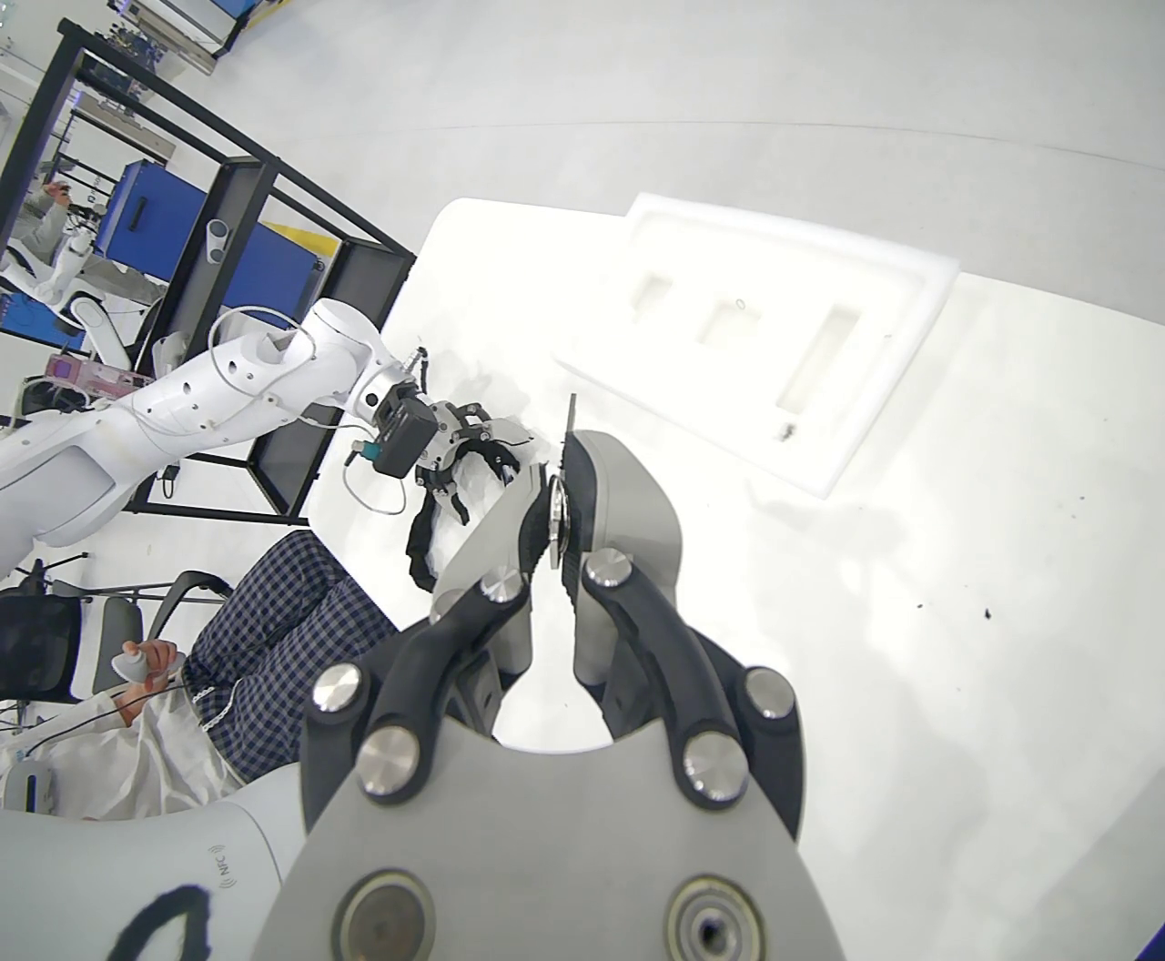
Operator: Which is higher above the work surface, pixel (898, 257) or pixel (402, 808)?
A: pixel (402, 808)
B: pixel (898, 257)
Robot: A
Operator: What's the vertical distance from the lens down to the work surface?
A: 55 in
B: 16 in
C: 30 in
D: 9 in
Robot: B
